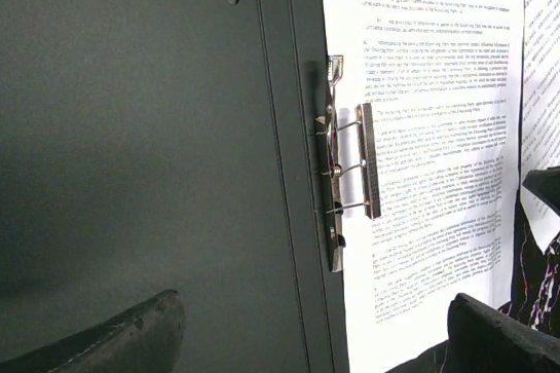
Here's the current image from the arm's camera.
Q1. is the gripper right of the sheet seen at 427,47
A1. No.

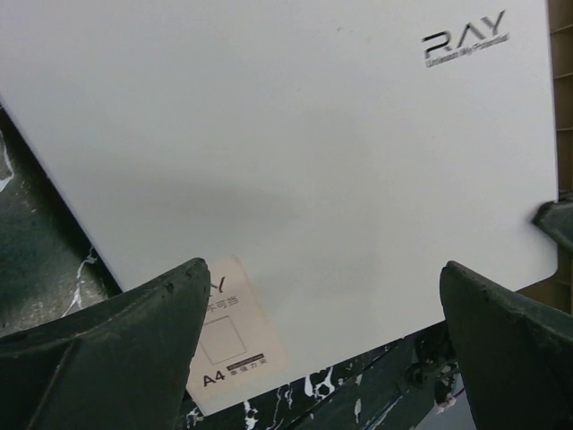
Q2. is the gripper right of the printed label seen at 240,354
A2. Yes.

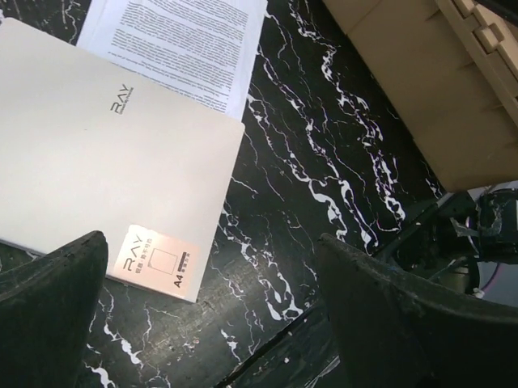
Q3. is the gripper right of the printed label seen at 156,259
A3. Yes.

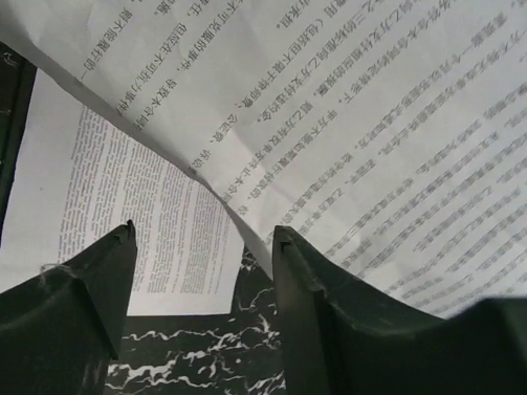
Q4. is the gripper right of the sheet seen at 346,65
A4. No.

